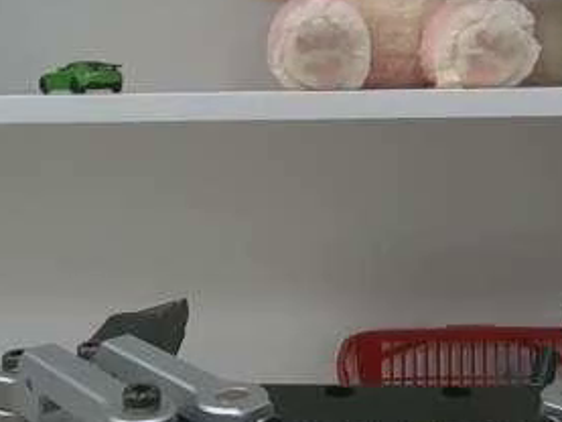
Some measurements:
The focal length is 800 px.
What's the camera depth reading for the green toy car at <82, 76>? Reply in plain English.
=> 0.604 meters from the camera.
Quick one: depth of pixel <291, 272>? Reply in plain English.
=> Close to 0.781 meters.
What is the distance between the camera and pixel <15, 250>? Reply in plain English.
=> Depth: 0.805 meters.
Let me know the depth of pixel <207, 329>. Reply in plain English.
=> Pixel <207, 329> sits about 0.799 meters away.
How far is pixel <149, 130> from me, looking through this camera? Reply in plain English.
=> Roughly 0.772 meters from the viewpoint.
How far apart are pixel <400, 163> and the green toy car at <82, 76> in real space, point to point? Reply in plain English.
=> Around 0.307 meters, point to point.
